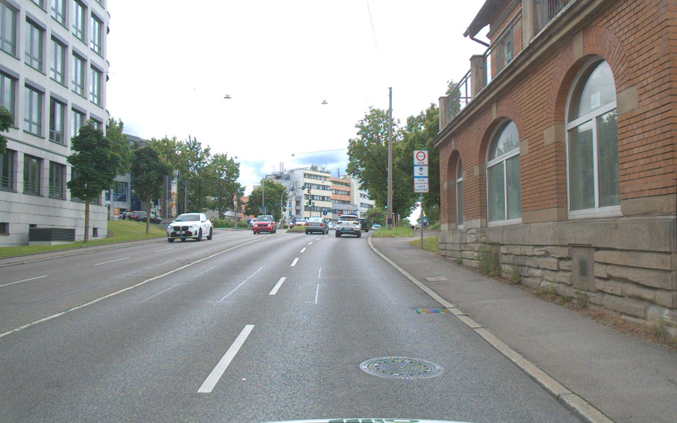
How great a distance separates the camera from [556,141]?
32.9ft

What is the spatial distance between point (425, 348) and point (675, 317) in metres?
2.84

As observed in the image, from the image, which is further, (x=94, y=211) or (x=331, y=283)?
(x=94, y=211)

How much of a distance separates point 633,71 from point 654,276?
2549mm

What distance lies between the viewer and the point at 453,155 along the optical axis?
60.9 ft

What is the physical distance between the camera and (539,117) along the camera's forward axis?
425 inches

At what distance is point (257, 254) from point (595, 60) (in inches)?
577

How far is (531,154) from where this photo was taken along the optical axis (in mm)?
11231

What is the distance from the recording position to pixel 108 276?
13903 mm

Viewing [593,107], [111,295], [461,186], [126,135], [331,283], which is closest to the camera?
[593,107]

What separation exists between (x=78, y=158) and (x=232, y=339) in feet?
90.9

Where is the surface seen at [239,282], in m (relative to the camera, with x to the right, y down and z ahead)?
(-2.34, 1.58, 12.71)

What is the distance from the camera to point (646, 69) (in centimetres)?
715

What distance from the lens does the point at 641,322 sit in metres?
7.16

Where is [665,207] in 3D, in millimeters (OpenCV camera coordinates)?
(3830, -12, 6778)

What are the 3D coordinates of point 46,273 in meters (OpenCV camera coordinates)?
(-8.10, 1.69, 15.47)

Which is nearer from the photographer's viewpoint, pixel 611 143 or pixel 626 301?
pixel 626 301

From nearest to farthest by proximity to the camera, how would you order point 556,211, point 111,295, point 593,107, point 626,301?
point 626,301, point 593,107, point 556,211, point 111,295

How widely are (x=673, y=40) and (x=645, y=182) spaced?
1654 millimetres

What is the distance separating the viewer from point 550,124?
1023 cm

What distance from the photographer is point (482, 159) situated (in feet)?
49.3

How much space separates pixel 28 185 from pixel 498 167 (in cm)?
2622

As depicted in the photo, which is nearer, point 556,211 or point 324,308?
point 324,308
